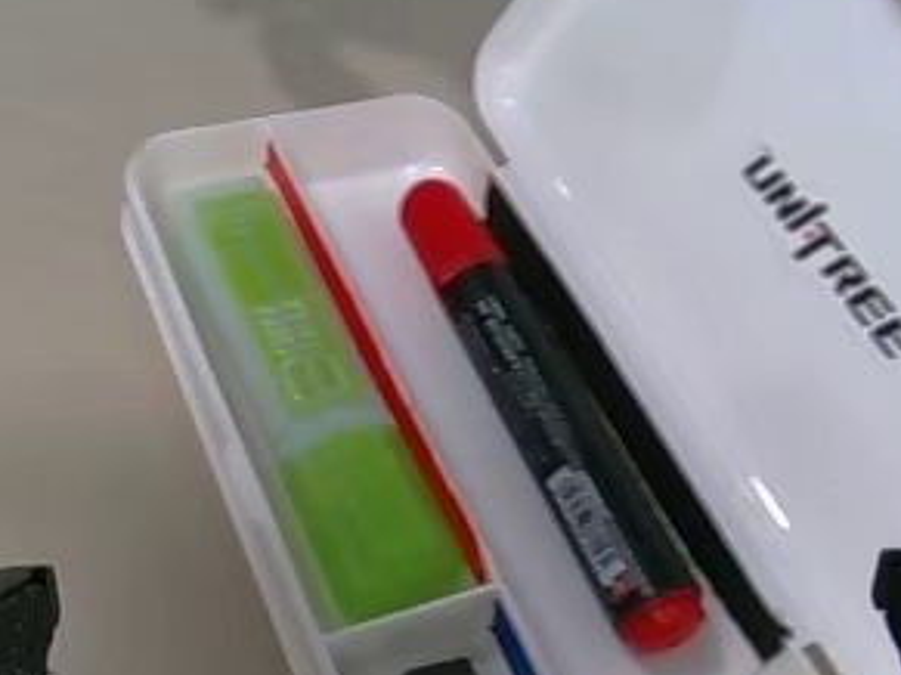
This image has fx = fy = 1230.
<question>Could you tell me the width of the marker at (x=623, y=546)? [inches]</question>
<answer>0.8 inches</answer>
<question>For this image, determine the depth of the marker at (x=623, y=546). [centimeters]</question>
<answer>24.5 centimeters</answer>
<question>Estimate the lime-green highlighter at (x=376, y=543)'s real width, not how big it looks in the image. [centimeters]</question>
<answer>2.9 centimeters</answer>
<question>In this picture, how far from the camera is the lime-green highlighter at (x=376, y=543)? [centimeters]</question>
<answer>24.2 centimeters</answer>
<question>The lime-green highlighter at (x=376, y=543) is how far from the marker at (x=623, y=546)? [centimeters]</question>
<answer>5.0 centimeters</answer>
